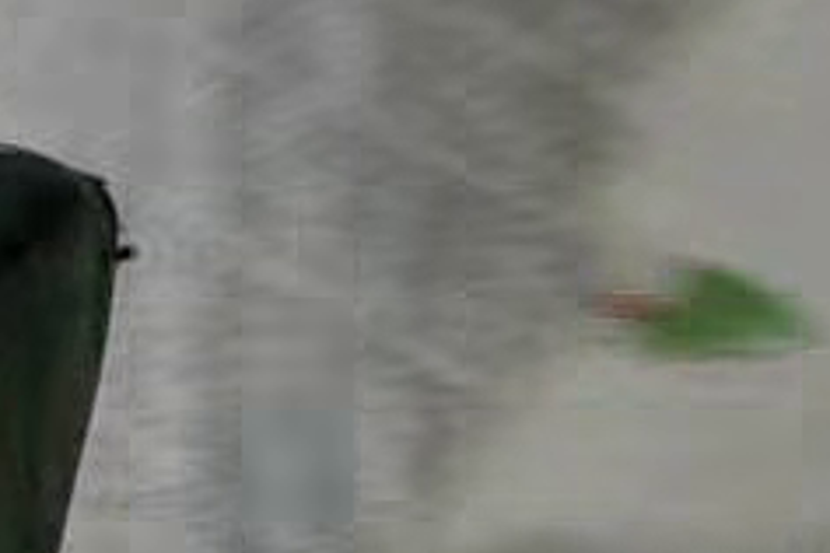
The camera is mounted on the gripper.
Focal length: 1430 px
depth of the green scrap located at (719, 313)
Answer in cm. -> 40.2 centimeters.
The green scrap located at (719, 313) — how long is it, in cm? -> 5.5 centimeters.
